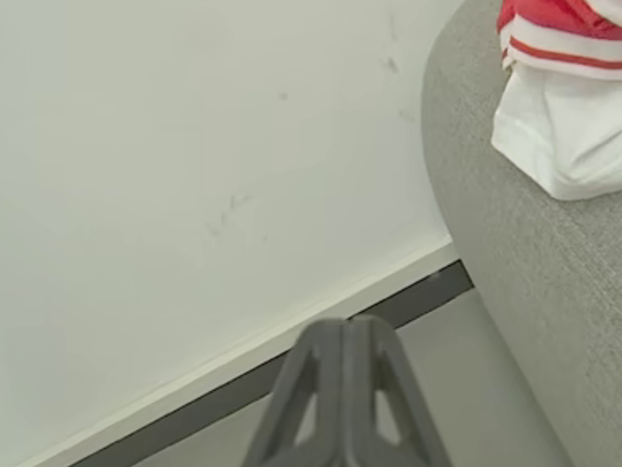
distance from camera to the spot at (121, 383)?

795 millimetres.

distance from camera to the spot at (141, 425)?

813 millimetres.

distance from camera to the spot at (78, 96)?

650 millimetres.

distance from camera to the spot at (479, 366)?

700 millimetres.

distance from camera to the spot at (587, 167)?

292 millimetres.

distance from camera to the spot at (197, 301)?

755 millimetres.

